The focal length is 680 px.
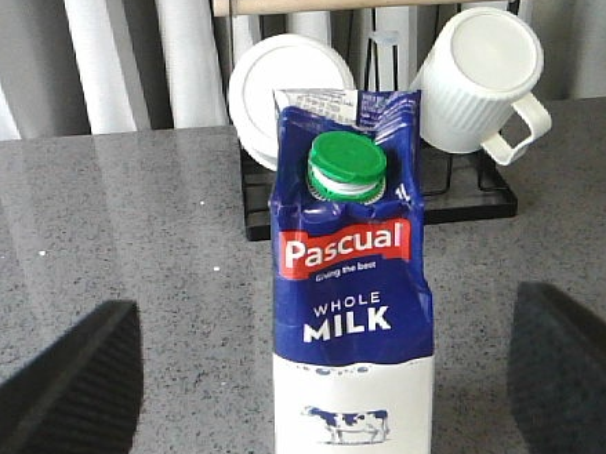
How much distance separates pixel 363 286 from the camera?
0.272m

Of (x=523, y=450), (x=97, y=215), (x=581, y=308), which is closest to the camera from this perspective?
(x=581, y=308)

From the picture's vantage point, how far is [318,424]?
1.012 ft

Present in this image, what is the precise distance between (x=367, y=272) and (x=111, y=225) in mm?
347

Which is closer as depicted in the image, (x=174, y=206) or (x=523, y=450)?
(x=523, y=450)

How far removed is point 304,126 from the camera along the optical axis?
0.272 metres

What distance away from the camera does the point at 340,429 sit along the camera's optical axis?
1.016 ft

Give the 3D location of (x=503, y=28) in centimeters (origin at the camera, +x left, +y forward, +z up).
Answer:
(-14.0, 45.7, 13.9)

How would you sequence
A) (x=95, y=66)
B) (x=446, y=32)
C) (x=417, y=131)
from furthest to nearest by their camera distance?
1. (x=95, y=66)
2. (x=446, y=32)
3. (x=417, y=131)

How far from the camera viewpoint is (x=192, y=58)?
65.3cm

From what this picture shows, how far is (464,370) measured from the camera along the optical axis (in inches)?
16.56

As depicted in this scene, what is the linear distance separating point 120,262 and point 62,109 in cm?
25.6

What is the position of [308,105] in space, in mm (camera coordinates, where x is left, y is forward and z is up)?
(-2, 281, 51)

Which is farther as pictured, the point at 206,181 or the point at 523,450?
the point at 206,181

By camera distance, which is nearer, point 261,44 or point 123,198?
point 261,44

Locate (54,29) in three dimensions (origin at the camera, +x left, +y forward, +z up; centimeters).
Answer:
(24.1, 66.2, 19.2)

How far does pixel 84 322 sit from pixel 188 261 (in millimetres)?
427

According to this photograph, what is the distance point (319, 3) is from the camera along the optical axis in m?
0.487

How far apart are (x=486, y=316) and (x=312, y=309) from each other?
0.732 feet

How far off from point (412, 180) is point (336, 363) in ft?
0.275

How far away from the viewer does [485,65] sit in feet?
1.477

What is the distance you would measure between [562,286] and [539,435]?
0.403 m

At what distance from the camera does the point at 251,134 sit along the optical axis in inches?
17.38
